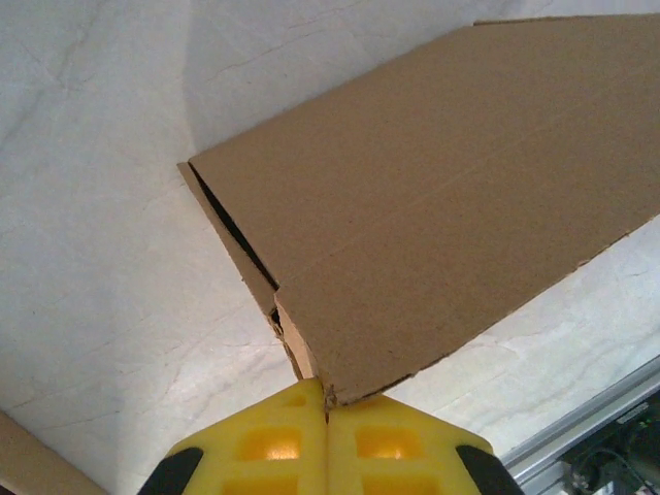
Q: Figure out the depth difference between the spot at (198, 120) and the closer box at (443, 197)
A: 3.9 inches
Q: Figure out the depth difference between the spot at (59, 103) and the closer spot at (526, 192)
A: 3.3 inches
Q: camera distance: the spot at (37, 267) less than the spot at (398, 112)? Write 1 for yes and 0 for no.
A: 0
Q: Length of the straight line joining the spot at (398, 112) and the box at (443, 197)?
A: 2.8 inches
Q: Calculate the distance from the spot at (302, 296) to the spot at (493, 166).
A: 2.8 inches
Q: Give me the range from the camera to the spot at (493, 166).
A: 4.8 inches
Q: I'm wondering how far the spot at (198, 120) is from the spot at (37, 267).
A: 4.4 inches
